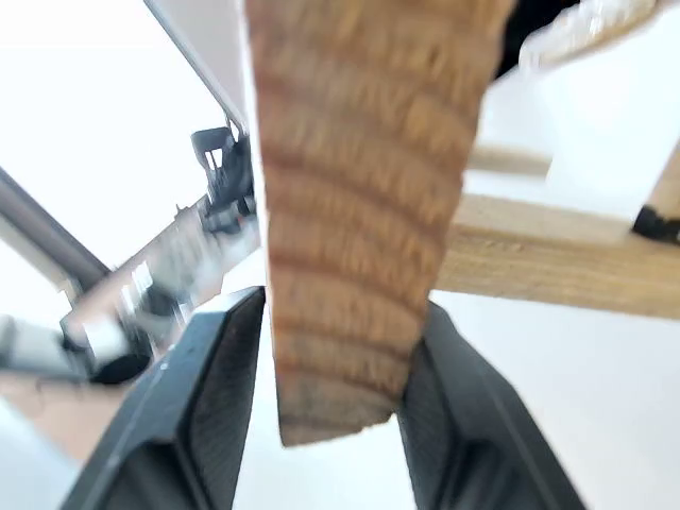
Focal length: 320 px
For this photo, is the crossbar at (553, 260) or pixel (429, 153) closer to the camera?
pixel (429, 153)
Estimate the distance that separates the crossbar at (553, 260) and pixel (218, 305).
around 9.4 cm
How far is pixel (558, 269) away from pixel (580, 243)?
around 0.9 cm
Distance from pixel (509, 390) to pixel (429, 153)?
around 4.7 cm
Give me the range from the camera to pixel (580, 243).
around 9.3 cm
Looking at this photo, what's the depth of pixel (218, 305)?
around 7.8 cm
